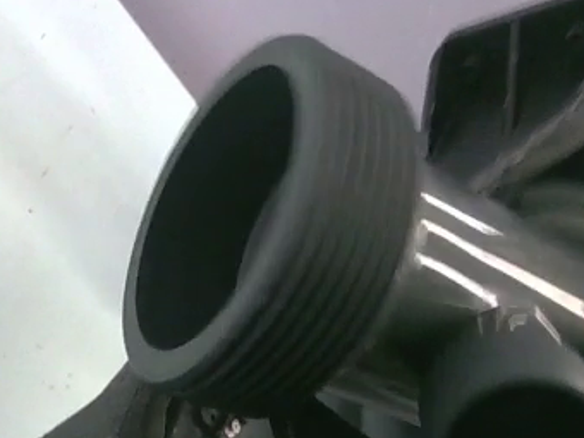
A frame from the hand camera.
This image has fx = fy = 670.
| farther one between pixel (x=36, y=81) and pixel (x=418, y=210) | Pixel (x=36, y=81) |
| pixel (x=316, y=225) z distance from camera | 0.093 meters |
| pixel (x=567, y=16) depth value | 0.196 meters |
| pixel (x=47, y=18) z-depth | 0.594 meters |
| pixel (x=567, y=16) distance from pixel (x=418, y=210) | 0.117 meters |
| depth of pixel (x=569, y=330) | 0.119 meters |
